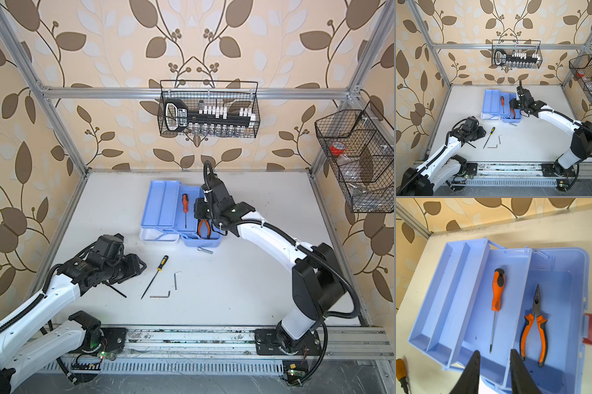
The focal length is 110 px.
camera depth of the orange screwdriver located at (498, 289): 8.7 inches.
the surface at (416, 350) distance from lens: 15.2 inches.
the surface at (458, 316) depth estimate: 8.6 inches.
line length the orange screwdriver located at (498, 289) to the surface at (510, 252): 3.2 inches.
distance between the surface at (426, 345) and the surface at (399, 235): 22.8 inches.
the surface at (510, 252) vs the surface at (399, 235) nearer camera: The surface at (510, 252).
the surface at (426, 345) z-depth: 8.7 inches.
